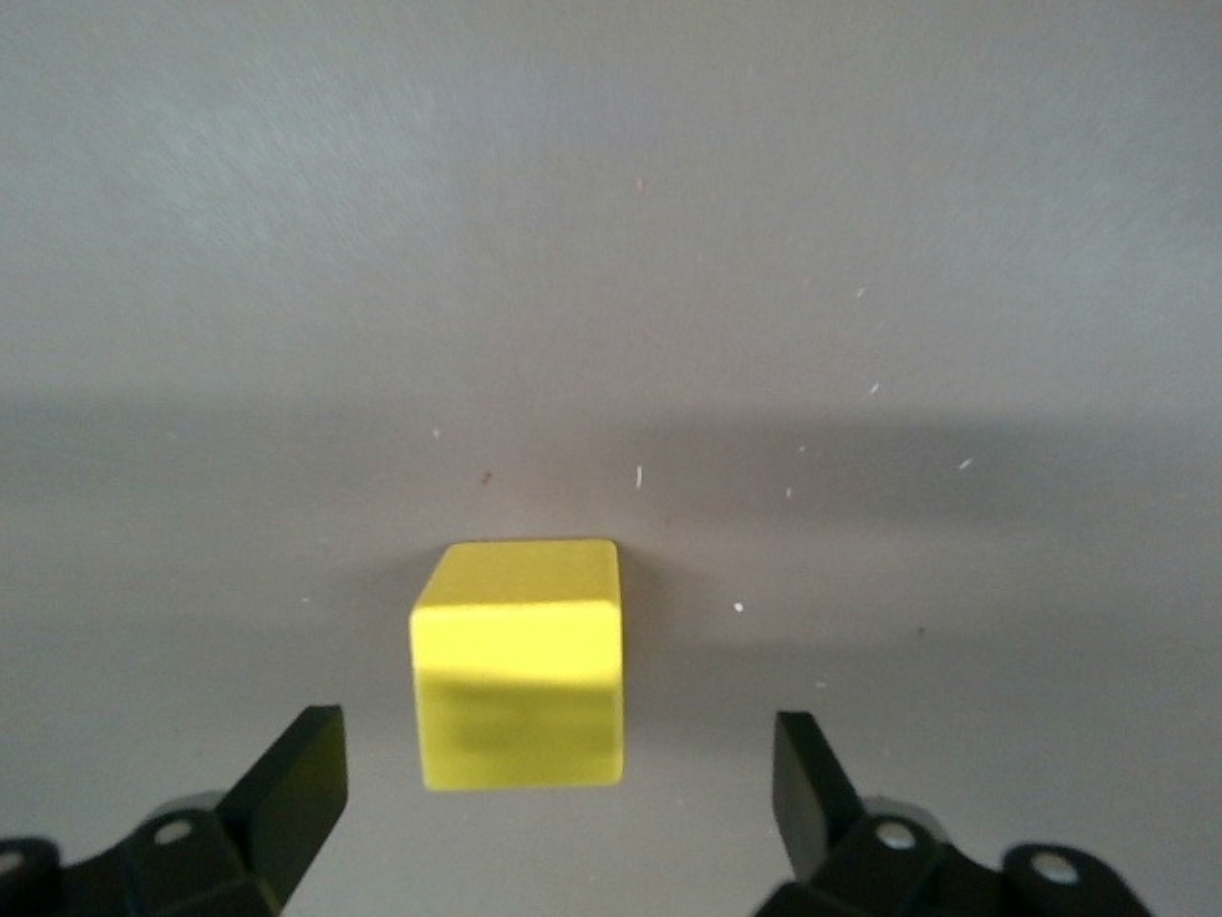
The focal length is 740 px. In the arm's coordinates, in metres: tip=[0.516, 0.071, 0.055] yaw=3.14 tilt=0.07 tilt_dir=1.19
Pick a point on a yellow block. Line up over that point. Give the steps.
Yellow block: at (516, 619)
Where the gripper would land: (570, 706)
Error right in the picture ≈ -0.012 m
Error up in the picture ≈ 0.021 m
Picture right, in the arm's axes = (cos(yaw), sin(yaw)) = (cos(3.14), sin(3.14)) = (-1.000, 0.002)
Picture up, in the arm's axes = (-sin(yaw), cos(yaw)) = (-0.002, -1.000)
Move = error right × picture right + error up × picture up = -0.012 × (-1.000, 0.002) + 0.021 × (-0.002, -1.000) = (0.012, -0.021) m
Goal = tip + move = (0.516, 0.071) + (0.012, -0.021) = (0.528, 0.050) m
Length of the move = √(0.012² + (-0.021)²) = 0.024 m
Lined up before the move (within 0.02 m)? 0.024 ≥ 0.02, so no
